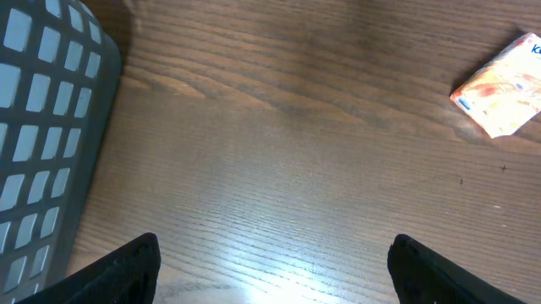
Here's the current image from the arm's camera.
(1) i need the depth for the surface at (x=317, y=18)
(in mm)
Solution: 268 mm
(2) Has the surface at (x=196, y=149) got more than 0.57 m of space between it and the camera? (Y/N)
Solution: N
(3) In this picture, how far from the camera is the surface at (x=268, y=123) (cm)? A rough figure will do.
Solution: 27 cm
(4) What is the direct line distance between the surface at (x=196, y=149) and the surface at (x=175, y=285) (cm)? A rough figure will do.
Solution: 14 cm
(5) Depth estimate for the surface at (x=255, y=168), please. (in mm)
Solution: 275 mm
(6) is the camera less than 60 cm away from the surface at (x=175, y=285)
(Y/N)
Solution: Y
